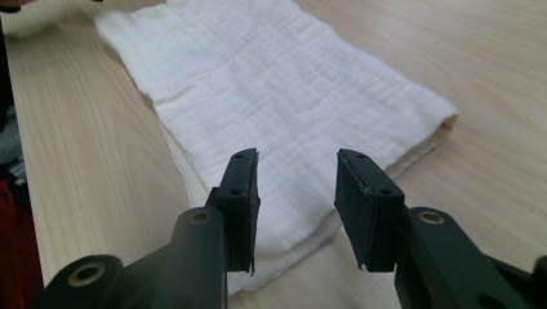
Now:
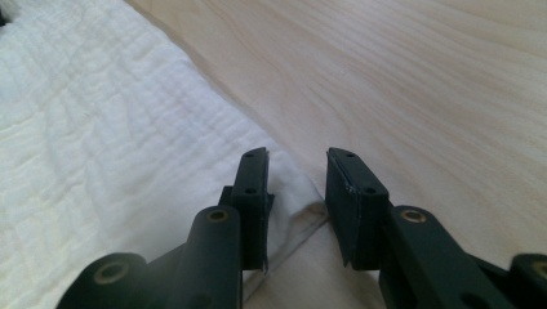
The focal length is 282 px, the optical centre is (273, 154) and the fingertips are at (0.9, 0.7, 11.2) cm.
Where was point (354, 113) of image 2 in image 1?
[452, 66]
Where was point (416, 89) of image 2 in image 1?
[498, 50]
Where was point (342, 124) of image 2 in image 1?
[444, 73]
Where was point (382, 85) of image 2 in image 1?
[471, 49]
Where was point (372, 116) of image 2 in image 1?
[466, 67]
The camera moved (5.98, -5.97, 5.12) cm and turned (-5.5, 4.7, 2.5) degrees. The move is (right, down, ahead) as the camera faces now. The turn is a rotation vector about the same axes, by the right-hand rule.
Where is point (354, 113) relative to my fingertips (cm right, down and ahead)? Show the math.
Match in image 1: (452, 66)
Lens distortion: small
Without the rotation = (452, 66) rotated by (5.5, -4.7, -2.5) degrees = (422, 33)
Disparity in y = 33 - 113 = -80 px
Pixels from centre = 33 - 154 = -121 px
Depth = (focal length × move down - pixels from centre × move ahead) / disparity = (282 × (-5.97) - (-121) × 5.12) / (-80) = (-1683.54 - (-619.52)) / (-80) = -1064.02 / (-80) = 13.3 cm
Right of the camera = (x - centre x) × depth / focal length = (354 - 273) × 13.3 / 282 = 3.8 cm
Down from the camera = (y - centre y) × depth / focal length = (113 - 154) × 13.3 / 282 = -1.9 cm
From the fingertips = (right, down, depth) - fingertips = (3.8, -1.9, 13.3) - (0.9, 0.7, 11.2) = (2.9, -2.6, 2.1) cm
Is that point where the fingertips would close? no
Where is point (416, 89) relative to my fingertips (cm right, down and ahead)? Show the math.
Match in image 1: (498, 50)
Lens distortion: small
Without the rotation = (498, 50) rotated by (5.5, -4.7, -2.5) degrees = (465, 16)
Disparity in y = 16 - 89 = -73 px
Pixels from centre = 16 - 154 = -138 px
Depth = (focal length × move down - pixels from centre × move ahead) / disparity = (282 × (-5.97) - (-138) × 5.12) / (-73) = (-1683.54 - (-706.56)) / (-73) = -976.98 / (-73) = 13.4 cm
Right of the camera = (x - centre x) × depth / focal length = (416 - 273) × 13.4 / 282 = 6.8 cm
Down from the camera = (y - centre y) × depth / focal length = (89 - 154) × 13.4 / 282 = -3.1 cm
From the fingertips = (right, down, depth) - fingertips = (6.8, -3.1, 13.4) - (0.9, 0.7, 11.2) = (5.9, -3.8, 2.2) cm
Is that point where the fingertips would close? no
